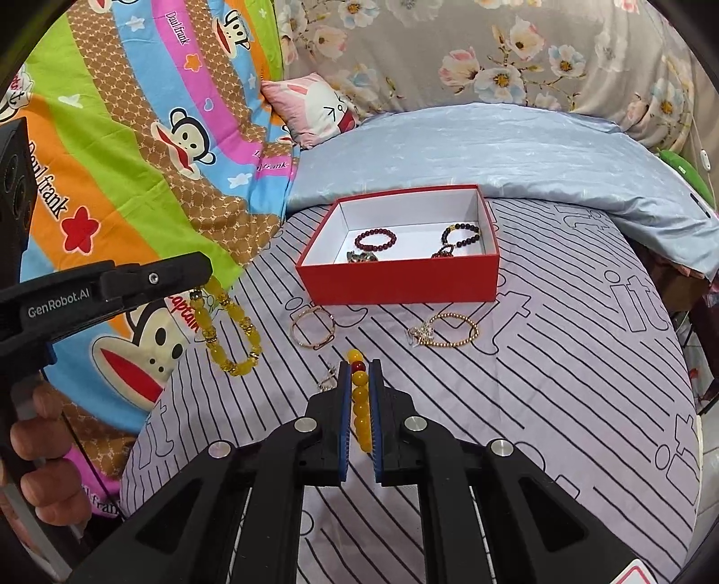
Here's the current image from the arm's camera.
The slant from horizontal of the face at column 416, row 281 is 87 degrees.
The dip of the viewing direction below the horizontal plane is 41 degrees.
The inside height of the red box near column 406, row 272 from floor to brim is 62 mm.
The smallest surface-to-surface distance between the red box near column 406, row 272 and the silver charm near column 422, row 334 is 26 mm.
